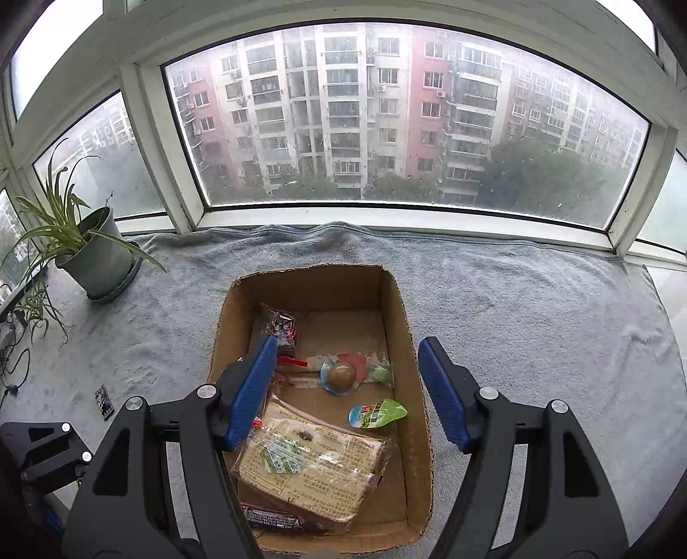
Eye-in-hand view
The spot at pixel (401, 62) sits 0.25 m from the camera.
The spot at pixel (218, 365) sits 0.21 m from the camera.
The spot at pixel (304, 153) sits 0.36 m from the camera.
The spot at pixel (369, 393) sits 0.24 m from the camera.
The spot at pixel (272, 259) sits 0.38 m from the camera.
